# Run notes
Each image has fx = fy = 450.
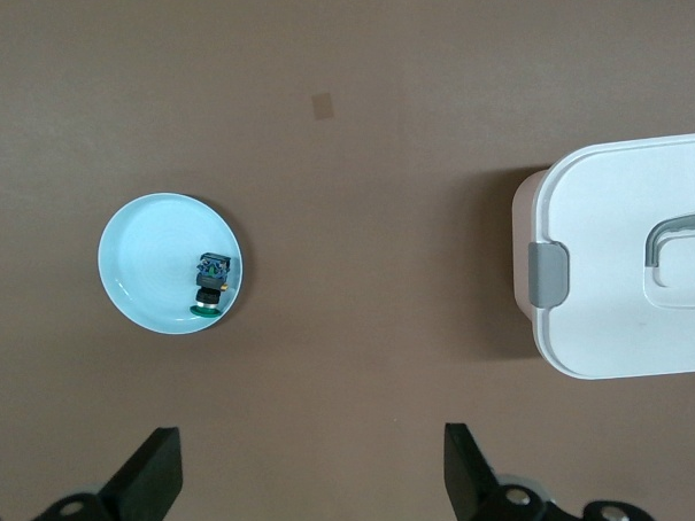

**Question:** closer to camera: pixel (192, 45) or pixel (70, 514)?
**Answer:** pixel (70, 514)

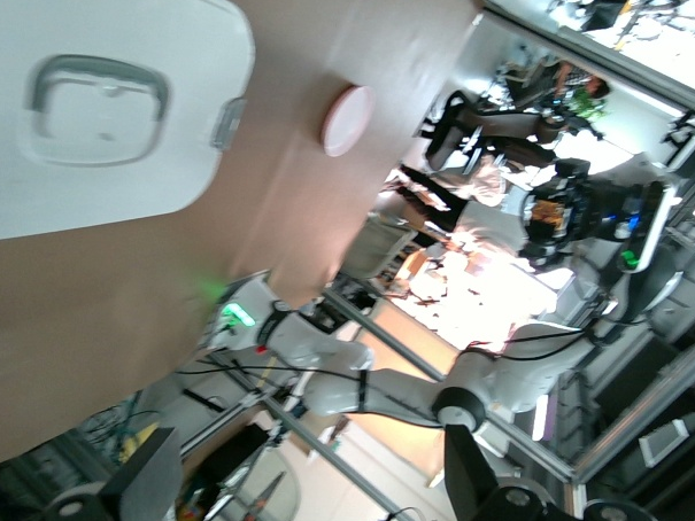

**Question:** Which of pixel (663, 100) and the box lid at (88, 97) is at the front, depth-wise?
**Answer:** box lid at (88, 97)

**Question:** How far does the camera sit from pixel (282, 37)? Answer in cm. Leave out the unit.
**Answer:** 73.2

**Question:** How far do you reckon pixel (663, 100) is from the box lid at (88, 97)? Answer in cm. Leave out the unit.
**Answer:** 141.7

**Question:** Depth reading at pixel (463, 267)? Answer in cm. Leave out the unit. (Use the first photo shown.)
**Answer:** 58.2

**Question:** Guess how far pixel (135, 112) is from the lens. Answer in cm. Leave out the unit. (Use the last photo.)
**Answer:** 40.1

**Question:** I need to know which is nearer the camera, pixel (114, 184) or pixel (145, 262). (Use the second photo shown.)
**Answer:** pixel (114, 184)

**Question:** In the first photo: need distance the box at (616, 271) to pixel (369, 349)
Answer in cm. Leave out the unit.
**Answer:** 30.9

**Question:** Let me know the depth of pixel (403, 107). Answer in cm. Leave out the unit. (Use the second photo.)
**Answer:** 137.5

